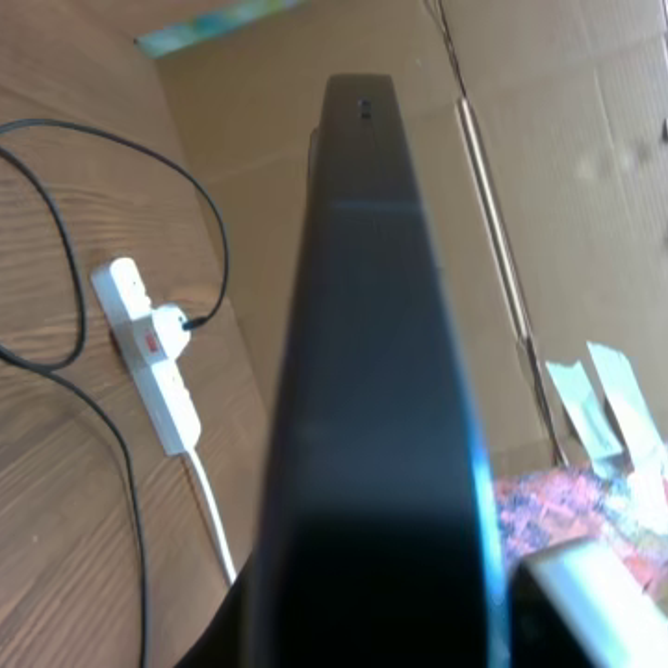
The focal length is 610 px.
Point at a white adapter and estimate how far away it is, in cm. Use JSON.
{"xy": [153, 336], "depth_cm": 56.6}
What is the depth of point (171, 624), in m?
0.54
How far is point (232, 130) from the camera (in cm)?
95.0
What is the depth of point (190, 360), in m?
0.75
